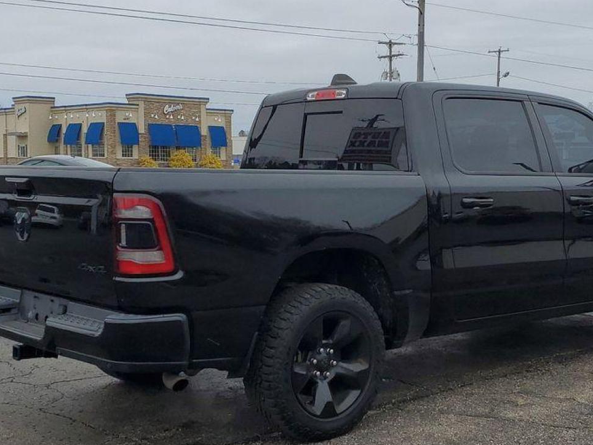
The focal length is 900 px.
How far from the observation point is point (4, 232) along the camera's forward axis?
15.6ft

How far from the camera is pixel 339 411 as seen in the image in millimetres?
4538

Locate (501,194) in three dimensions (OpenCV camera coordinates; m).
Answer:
(1.22, -0.17, 5.29)

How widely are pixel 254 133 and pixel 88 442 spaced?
241 centimetres

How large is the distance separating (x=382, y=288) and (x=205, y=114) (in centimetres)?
6268

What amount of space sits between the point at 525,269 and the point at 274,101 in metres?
1.99

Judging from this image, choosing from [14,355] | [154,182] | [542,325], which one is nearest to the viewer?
[154,182]

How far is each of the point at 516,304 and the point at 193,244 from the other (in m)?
2.33

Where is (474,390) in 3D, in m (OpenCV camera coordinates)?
(1.10, 1.04, 5.46)

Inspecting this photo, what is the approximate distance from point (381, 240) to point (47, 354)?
5.88ft

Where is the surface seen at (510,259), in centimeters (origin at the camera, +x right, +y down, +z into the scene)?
(129, 22, 533)

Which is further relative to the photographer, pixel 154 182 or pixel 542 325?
pixel 542 325

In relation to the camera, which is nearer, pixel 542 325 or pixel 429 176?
pixel 429 176

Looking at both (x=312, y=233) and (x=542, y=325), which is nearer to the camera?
(x=312, y=233)

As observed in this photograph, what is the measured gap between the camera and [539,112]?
5789 mm

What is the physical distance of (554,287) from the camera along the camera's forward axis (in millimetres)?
5640

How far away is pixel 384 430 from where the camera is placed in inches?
184

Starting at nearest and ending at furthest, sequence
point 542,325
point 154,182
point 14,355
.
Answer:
point 154,182
point 14,355
point 542,325

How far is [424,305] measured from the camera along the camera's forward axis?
4953mm

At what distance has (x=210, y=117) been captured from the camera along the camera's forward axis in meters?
67.4

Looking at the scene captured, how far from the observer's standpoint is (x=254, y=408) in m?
4.45

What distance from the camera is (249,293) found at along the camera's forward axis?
4246mm

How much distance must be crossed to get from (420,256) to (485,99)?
4.08ft
